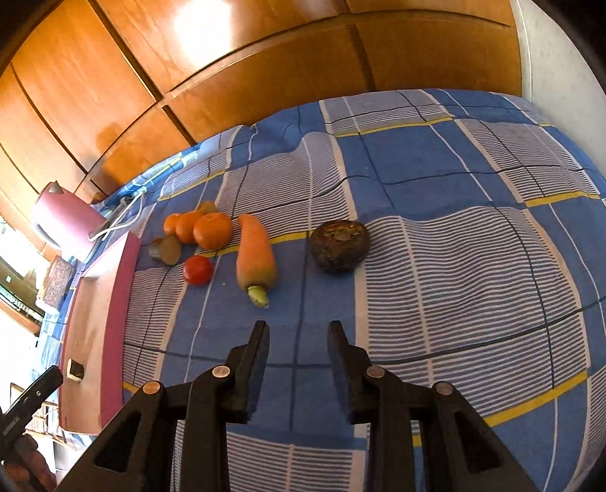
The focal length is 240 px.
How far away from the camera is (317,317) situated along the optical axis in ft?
0.49

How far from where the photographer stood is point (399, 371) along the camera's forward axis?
0.352 ft

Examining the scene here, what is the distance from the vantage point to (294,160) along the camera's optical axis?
0.930 ft

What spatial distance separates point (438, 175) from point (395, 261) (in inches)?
4.31

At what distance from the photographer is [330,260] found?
0.508ft

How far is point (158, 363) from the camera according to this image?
16.5 centimetres

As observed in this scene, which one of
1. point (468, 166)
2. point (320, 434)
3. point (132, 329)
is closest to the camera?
point (320, 434)

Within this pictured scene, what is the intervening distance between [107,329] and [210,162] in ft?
0.96

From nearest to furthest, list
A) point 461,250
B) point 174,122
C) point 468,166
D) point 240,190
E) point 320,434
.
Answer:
point 320,434
point 461,250
point 468,166
point 240,190
point 174,122

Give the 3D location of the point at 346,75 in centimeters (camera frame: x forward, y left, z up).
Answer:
(34.0, -8.1, 31.4)

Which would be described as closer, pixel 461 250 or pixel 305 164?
pixel 461 250

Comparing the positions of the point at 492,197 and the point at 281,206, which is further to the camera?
the point at 281,206

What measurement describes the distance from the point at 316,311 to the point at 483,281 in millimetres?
116

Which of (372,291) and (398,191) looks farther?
(398,191)

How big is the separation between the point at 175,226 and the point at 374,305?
23.6 centimetres

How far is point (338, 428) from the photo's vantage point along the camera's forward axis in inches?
3.89

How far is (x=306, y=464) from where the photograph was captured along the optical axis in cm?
8.8

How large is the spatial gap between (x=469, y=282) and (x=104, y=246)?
2.122 feet

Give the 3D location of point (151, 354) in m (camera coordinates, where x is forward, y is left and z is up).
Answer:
(0.174, 0.147, -0.102)

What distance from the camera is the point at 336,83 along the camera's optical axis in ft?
1.17

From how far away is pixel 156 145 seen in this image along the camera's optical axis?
1.442 ft

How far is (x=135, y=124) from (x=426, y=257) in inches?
23.83

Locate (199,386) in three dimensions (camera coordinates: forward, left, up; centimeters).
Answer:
(6.4, 3.5, -4.7)
